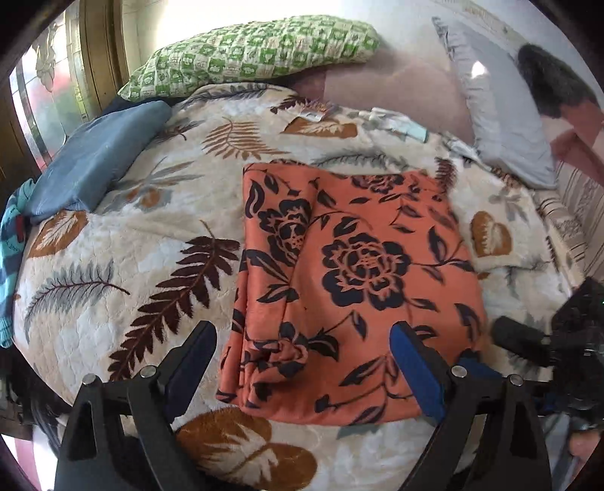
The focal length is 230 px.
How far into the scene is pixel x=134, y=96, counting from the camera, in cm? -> 34.7cm
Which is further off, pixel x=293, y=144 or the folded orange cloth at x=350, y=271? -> pixel x=293, y=144
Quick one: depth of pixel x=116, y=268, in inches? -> 8.1in
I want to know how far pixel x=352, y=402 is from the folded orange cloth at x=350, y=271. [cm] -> 9.8cm
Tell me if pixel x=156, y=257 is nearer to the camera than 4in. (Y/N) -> N
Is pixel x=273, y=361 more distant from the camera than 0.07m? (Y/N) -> Y
